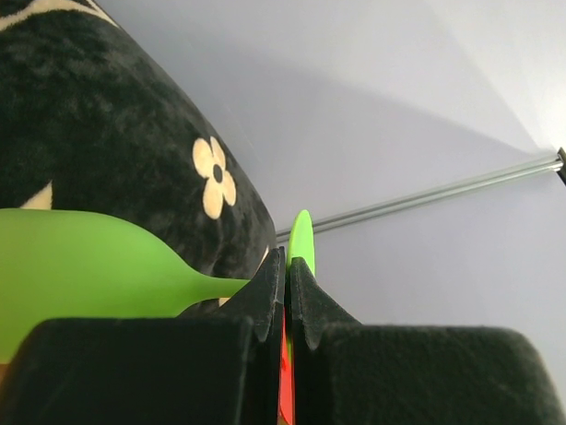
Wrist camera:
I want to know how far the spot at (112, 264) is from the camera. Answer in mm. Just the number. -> 162
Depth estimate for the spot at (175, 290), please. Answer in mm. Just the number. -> 168
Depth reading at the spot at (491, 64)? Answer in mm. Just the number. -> 634
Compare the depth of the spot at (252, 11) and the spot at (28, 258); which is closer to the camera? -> spot at (28, 258)
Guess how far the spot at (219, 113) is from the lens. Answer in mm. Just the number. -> 654
